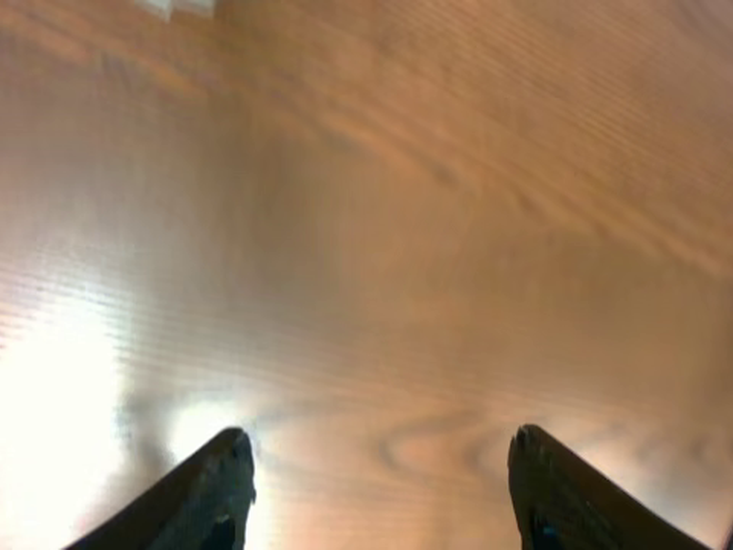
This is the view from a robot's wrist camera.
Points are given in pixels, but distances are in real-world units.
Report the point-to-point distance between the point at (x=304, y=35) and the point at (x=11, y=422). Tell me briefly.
Straight line: 0.302 meters.
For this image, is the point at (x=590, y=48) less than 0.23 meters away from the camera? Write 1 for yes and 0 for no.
0
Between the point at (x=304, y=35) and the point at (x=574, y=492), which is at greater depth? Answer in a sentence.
The point at (x=304, y=35) is the farther one.
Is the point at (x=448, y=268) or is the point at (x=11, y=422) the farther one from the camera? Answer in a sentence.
The point at (x=448, y=268) is farther.
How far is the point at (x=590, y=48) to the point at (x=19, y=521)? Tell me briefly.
Around 0.537 meters.
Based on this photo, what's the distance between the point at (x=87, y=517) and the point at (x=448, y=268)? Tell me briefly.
Roughly 0.312 meters.
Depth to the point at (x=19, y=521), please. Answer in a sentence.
That's 0.324 meters.
